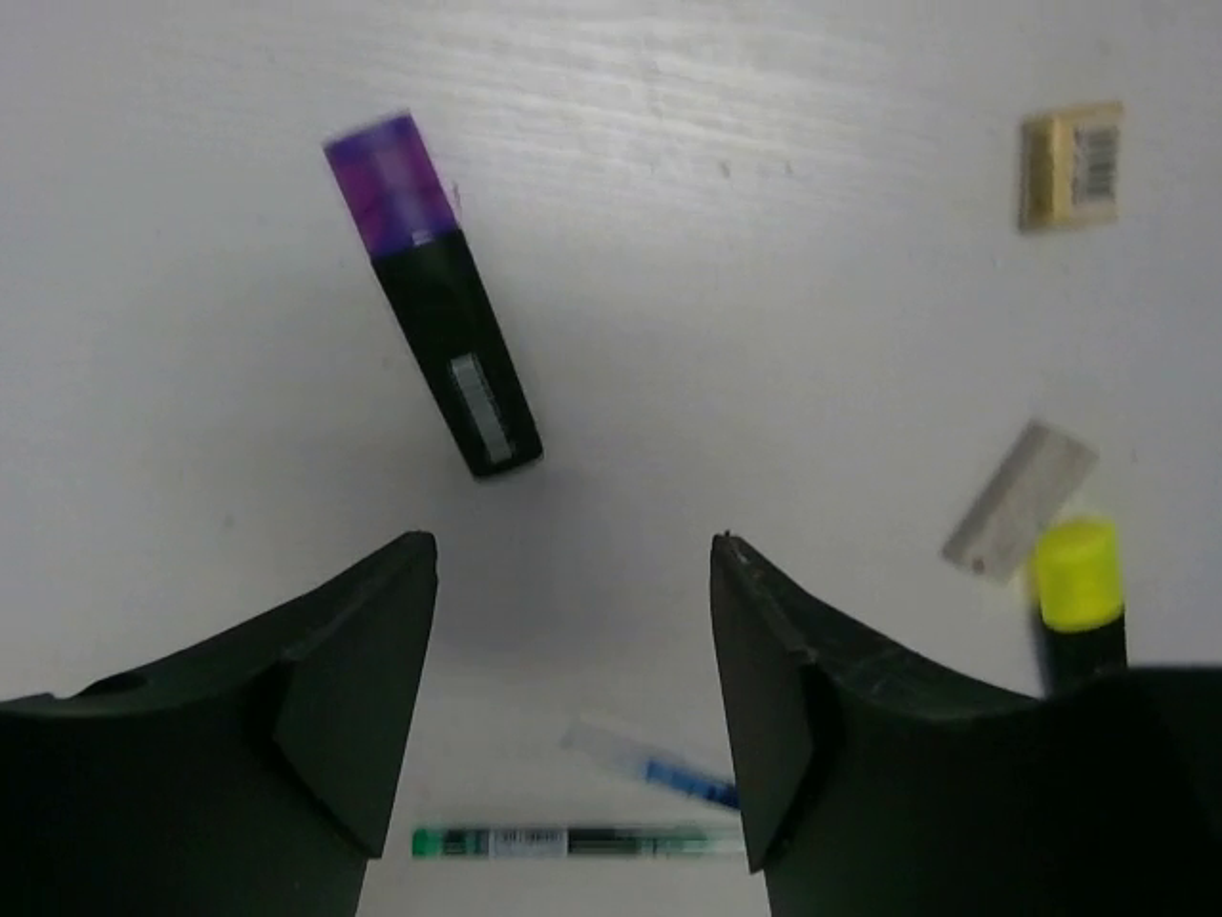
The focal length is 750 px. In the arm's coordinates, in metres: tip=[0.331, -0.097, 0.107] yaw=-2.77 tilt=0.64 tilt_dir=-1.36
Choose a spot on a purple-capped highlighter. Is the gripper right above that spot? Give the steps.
Purple-capped highlighter: pixel (432, 287)
Spot straight below the gripper: (549, 442)
Error right in the image: about -0.032 m
Error up in the image: about 0.050 m
Image right, in the arm's axes = (cos(yaw), sin(yaw)) = (cos(-2.77), sin(-2.77)) = (-0.932, -0.363)
Image up, in the arm's axes = (-sin(yaw), cos(yaw)) = (0.363, -0.932)
Move = error right * image right + error up * image up = -0.032 * (-0.932, -0.363) + 0.050 * (0.363, -0.932) = (0.048, -0.035) m
New position = tip + move = (0.331, -0.097) + (0.048, -0.035) = (0.379, -0.132) m
Length of the move = sqrt(0.048^2 + (-0.035)^2) = 0.059 m
Lined up (within 0.02 m)? 0.059 >= 0.02, so no
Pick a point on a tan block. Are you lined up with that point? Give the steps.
Tan block: pixel (1070, 165)
Spot straight below the gripper: (549, 442)
Error right in the image: about 0.151 m
Error up in the image: about 0.083 m
Image right, in the arm's axes = (cos(yaw), sin(yaw)) = (cos(-2.77), sin(-2.77)) = (-0.932, -0.363)
Image up, in the arm's axes = (-sin(yaw), cos(yaw)) = (0.363, -0.932)
Move = error right * image right + error up * image up = 0.151 * (-0.932, -0.363) + 0.083 * (0.363, -0.932) = (-0.111, -0.132) m
New position = tip + move = (0.331, -0.097) + (-0.111, -0.132) = (0.220, -0.229) m
Length of the move = sqrt((-0.111)^2 + (-0.132)^2) = 0.172 m
Lined up (within 0.02 m)? 0.172 >= 0.02, so no
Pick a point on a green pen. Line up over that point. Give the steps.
Green pen: pixel (573, 839)
Spot straight below the gripper: (549, 442)
Error right in the image: about 0.006 m
Error up in the image: about -0.155 m
Image right, in the arm's axes = (cos(yaw), sin(yaw)) = (cos(-2.77), sin(-2.77)) = (-0.932, -0.363)
Image up, in the arm's axes = (-sin(yaw), cos(yaw)) = (0.363, -0.932)
Move = error right * image right + error up * image up = 0.006 * (-0.932, -0.363) + (-0.155) * (0.363, -0.932) = (-0.062, 0.142) m
New position = tip + move = (0.331, -0.097) + (-0.062, 0.142) = (0.269, 0.045) m
Length of the move = sqrt((-0.062)^2 + 0.142^2) = 0.155 m
Lined up already (within 0.02 m)? 0.155 >= 0.02, so no
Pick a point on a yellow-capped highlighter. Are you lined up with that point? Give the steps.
Yellow-capped highlighter: pixel (1074, 575)
Spot straight below the gripper: (549, 442)
Error right in the image: about 0.177 m
Error up in the image: about -0.047 m
Image right, in the arm's axes = (cos(yaw), sin(yaw)) = (cos(-2.77), sin(-2.77)) = (-0.932, -0.363)
Image up, in the arm's axes = (-sin(yaw), cos(yaw)) = (0.363, -0.932)
Move = error right * image right + error up * image up = 0.177 * (-0.932, -0.363) + (-0.047) * (0.363, -0.932) = (-0.182, -0.020) m
New position = tip + move = (0.331, -0.097) + (-0.182, -0.020) = (0.149, -0.117) m
Length of the move = sqrt((-0.182)^2 + (-0.020)^2) = 0.183 m
Lined up (within 0.02 m)? 0.183 >= 0.02, so no
